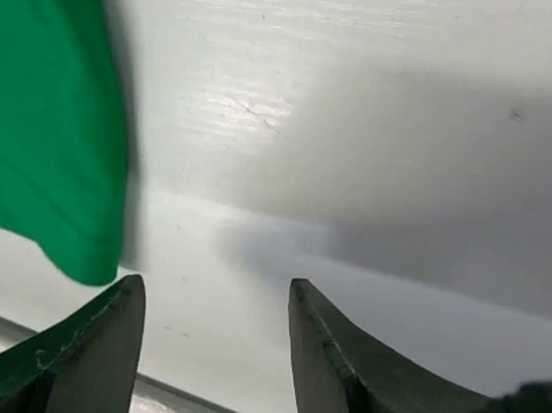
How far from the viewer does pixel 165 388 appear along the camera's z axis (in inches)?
8.94

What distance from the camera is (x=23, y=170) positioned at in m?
0.181

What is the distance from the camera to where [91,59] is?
150 millimetres

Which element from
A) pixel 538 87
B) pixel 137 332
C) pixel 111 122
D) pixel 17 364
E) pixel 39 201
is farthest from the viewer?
pixel 39 201

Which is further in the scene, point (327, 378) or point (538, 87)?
point (538, 87)

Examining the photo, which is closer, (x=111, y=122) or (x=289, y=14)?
(x=289, y=14)

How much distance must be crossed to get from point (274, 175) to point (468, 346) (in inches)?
2.84

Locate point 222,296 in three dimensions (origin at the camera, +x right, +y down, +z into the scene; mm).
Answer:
(-18, 31, 185)

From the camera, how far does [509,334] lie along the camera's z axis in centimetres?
14.8

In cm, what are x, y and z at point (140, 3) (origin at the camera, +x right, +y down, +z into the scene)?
(-3.6, -5.3, 14.3)

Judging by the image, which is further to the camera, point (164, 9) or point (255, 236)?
point (255, 236)

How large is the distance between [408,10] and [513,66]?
2.5 centimetres

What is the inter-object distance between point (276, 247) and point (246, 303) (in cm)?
2.7

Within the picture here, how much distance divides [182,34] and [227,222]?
0.057m

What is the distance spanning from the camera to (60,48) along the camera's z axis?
149 millimetres

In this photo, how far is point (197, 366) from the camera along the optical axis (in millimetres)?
210

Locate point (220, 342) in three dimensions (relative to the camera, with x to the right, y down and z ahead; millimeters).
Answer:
(-21, 49, 197)

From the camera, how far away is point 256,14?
5.22 inches

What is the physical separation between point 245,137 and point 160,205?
43 mm

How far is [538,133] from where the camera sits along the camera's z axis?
0.398 ft

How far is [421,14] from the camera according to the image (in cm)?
11.9

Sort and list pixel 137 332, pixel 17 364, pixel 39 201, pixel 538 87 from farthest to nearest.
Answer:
pixel 39 201 > pixel 137 332 > pixel 538 87 > pixel 17 364
